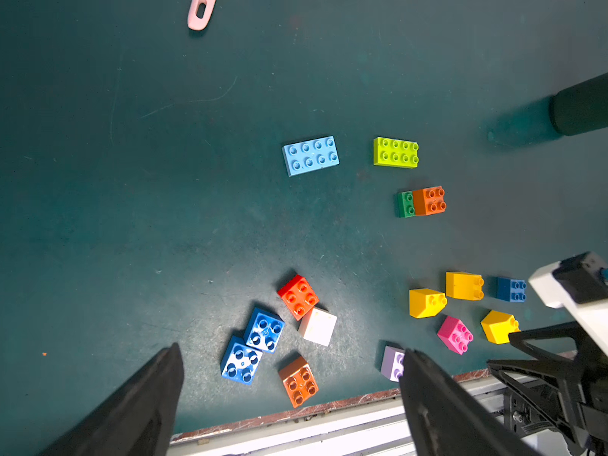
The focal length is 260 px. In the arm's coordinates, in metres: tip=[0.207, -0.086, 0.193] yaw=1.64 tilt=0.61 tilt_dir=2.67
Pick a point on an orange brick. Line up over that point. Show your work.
Orange brick: pixel (300, 383)
Spot straight below the gripper: (234, 282)
Offset right in the picture ~ 0.068 m
Offset up in the picture ~ -0.104 m
Picture right, in the arm's axes = (cos(yaw), sin(yaw)) = (cos(1.64), sin(1.64)) = (-0.069, 0.998)
Picture up, in the arm's axes = (-sin(yaw), cos(yaw)) = (-0.998, -0.069)
Move = offset right * picture right + offset up * picture up = 0.068 * (-0.069, 0.998) + (-0.104) * (-0.998, -0.069) = (0.099, 0.075) m
Goal = tip + move = (0.207, -0.086) + (0.099, 0.075) = (0.306, -0.011) m
Distance to move = sqrt(0.099**2 + 0.075**2) = 0.124 m
Lined up to begin with (within 0.02 m)? 0.124 >= 0.02, so no
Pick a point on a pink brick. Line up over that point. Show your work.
Pink brick: pixel (454, 333)
Spot straight below the gripper: (234, 282)
Offset right in the picture ~ 0.284 m
Offset up in the picture ~ -0.079 m
Picture right, in the arm's axes = (cos(yaw), sin(yaw)) = (cos(1.64), sin(1.64)) = (-0.069, 0.998)
Picture up, in the arm's axes = (-sin(yaw), cos(yaw)) = (-0.998, -0.069)
Move = offset right * picture right + offset up * picture up = 0.284 * (-0.069, 0.998) + (-0.079) * (-0.998, -0.069) = (0.059, 0.289) m
Goal = tip + move = (0.207, -0.086) + (0.059, 0.289) = (0.266, 0.203) m
Distance to move = sqrt(0.059**2 + 0.289**2) = 0.295 m
Lined up to begin with (within 0.02 m)? 0.295 >= 0.02, so no
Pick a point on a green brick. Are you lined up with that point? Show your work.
Green brick: pixel (406, 209)
Spot straight below the gripper: (234, 282)
Offset right in the picture ~ 0.216 m
Offset up in the picture ~ 0.074 m
Picture right, in the arm's axes = (cos(yaw), sin(yaw)) = (cos(1.64), sin(1.64)) = (-0.069, 0.998)
Picture up, in the arm's axes = (-sin(yaw), cos(yaw)) = (-0.998, -0.069)
Move = offset right * picture right + offset up * picture up = 0.216 * (-0.069, 0.998) + 0.074 * (-0.998, -0.069) = (-0.089, 0.210) m
Goal = tip + move = (0.207, -0.086) + (-0.089, 0.210) = (0.118, 0.124) m
Distance to move = sqrt((-0.089)**2 + 0.210**2) = 0.228 m
Lined up (within 0.02 m)? 0.228 >= 0.02, so no
